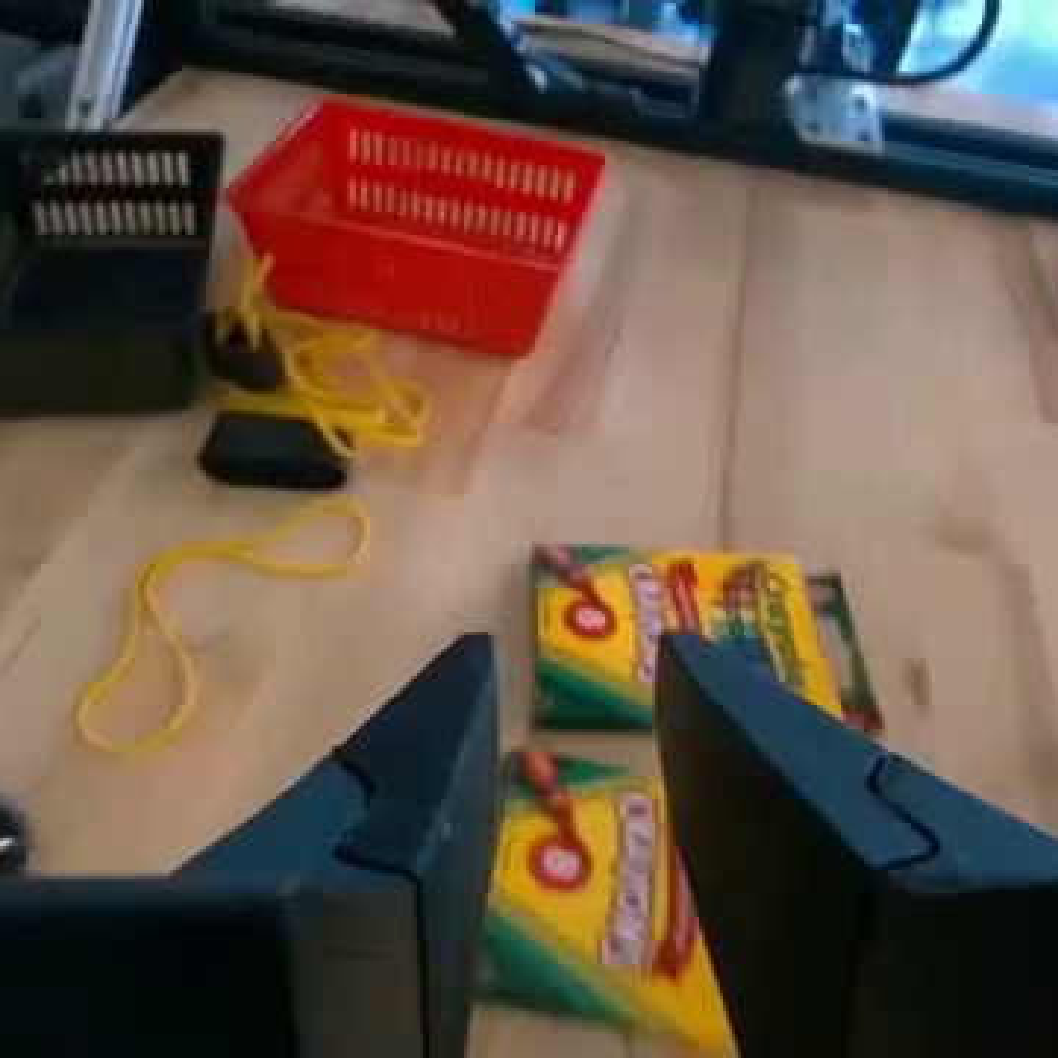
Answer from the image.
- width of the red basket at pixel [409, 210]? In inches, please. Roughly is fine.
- I'd put it at 6 in.
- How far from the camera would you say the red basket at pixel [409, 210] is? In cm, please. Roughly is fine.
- Its depth is about 49 cm.
